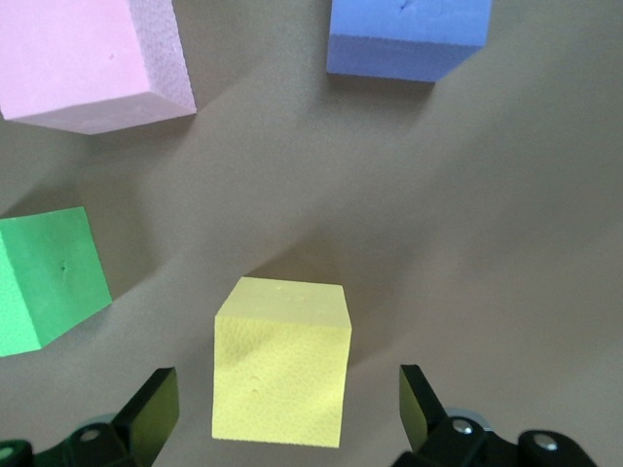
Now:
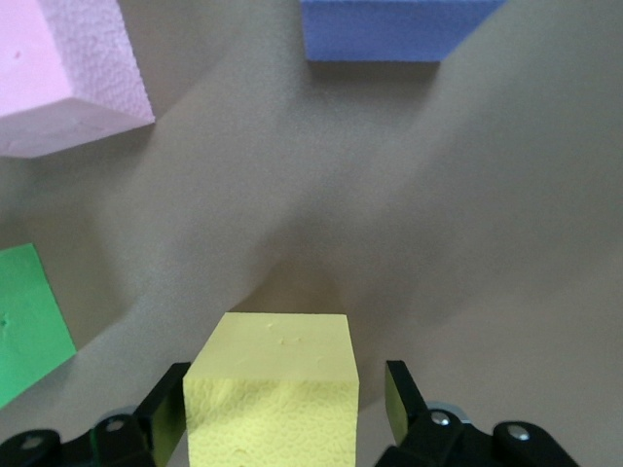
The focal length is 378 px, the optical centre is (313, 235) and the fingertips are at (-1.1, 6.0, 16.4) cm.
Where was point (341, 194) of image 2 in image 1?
[345, 184]
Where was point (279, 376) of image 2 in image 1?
[289, 320]
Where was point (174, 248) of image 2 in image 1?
[203, 220]
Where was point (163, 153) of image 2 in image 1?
[200, 139]
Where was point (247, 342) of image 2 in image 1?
[262, 298]
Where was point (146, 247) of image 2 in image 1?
[179, 217]
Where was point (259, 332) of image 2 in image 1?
[271, 292]
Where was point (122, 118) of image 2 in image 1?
[174, 108]
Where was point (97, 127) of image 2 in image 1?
[151, 114]
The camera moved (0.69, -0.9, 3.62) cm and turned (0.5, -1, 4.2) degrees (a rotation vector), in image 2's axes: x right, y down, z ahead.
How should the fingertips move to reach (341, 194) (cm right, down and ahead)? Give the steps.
In image 1: (345, 184)
Lens distortion: small
With the camera's turn undone = (345, 184) rotated by (-0.5, 1, -4.2) degrees = (348, 185)
Shift in y = 185 - 194 = -9 px, too small to triangulate
Depth ≈ 17.5 cm
Right of the camera = (x - centre x) · depth / focal length = (341 - 313) · 17.5 / 378 = 1.3 cm
Down from the camera = (y - centre y) · depth / focal length = (194 - 235) · 17.5 / 378 = -1.9 cm
Offset = (right, down, depth) - fingertips = (1.3, -1.9, 17.5) - (-1.1, 6.0, 16.4) = (2.4, -7.9, 1.1) cm
Would the fingertips close on that exact spot? no
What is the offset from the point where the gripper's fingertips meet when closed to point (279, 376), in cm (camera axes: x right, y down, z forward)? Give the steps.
In image 1: (289, 320)
Lens distortion: small
With the camera's turn undone = (289, 320) rotated by (-0.5, 1, -4.2) degrees = (302, 325)
Shift in y = 325 - 376 = -51 px
Pixels from centre = 325 - 235 = 90 px
Depth = (focal length · move down - pixels from centre · move ahead) / shift = (378 · (-0.9) - 90 · 3.62) / (-51) = (-340.2 - 325.8) / (-51) = -666 / (-51) = 13.1 cm
Right of the camera = (x - centre x) · depth / focal length = (279 - 313) · 13.1 / 378 = -1.2 cm
Down from the camera = (y - centre y) · depth / focal length = (376 - 235) · 13.1 / 378 = 4.9 cm
Offset = (right, down, depth) - fingertips = (-1.2, 4.9, 13.1) - (-1.1, 6.0, 16.4) = (-0.1, -1.1, -3.3) cm
Would the fingertips close on that exact spot? maybe
